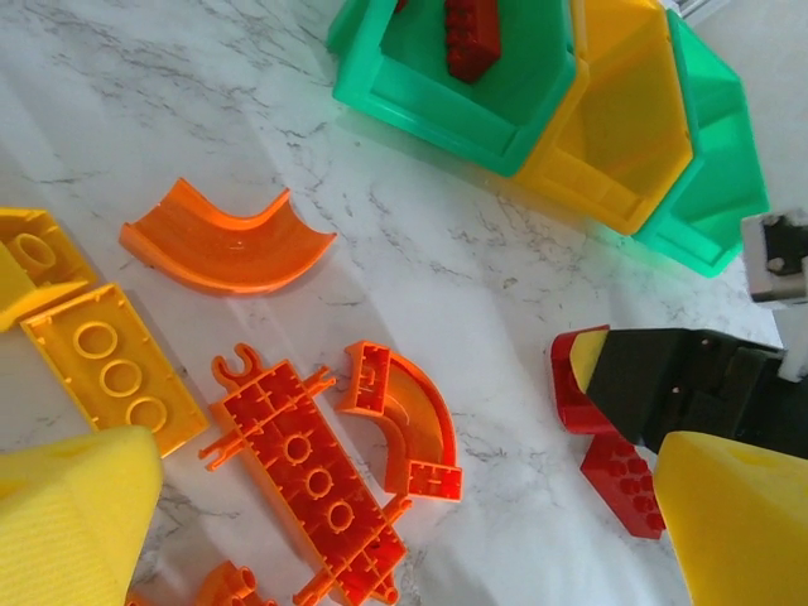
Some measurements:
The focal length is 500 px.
In camera terms, the target is the small yellow block at x=96, y=344: what left/right, up/down and forward/back move should the orange-yellow plastic bin at x=612, y=150 make to get there?
[A] right by 10.7 inches / down by 5.2 inches / back by 8.3 inches [B] right by 10.7 inches / up by 5.2 inches / back by 8.3 inches [C] left by 10.7 inches / down by 5.2 inches / back by 8.3 inches [D] left by 10.7 inches / up by 5.2 inches / back by 8.3 inches
[C] left by 10.7 inches / down by 5.2 inches / back by 8.3 inches
Moving the orange-yellow plastic bin at x=612, y=150 toward the orange curved lego at x=220, y=253: up or down, as seen in the picture?
[A] up [B] down
[B] down
Can you tell me if the orange curved lego at x=220, y=253 is right or left of the orange-yellow plastic bin at x=612, y=150 in this shot?
[A] left [B] right
[A] left
Depth check: is the orange-yellow plastic bin at x=612, y=150 closer to or farther from the camera than the orange curved lego at x=220, y=253 is? Select closer or farther.
[A] farther [B] closer
[A] farther
